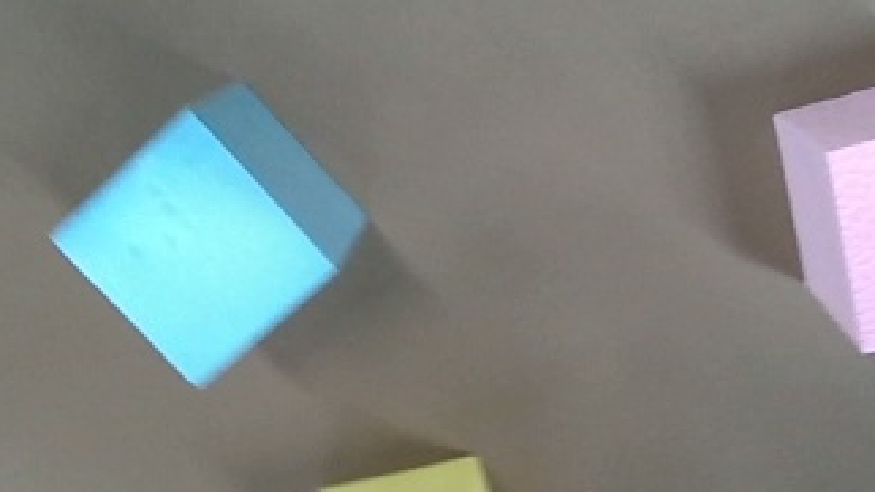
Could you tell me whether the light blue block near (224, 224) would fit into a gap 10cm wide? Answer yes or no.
yes
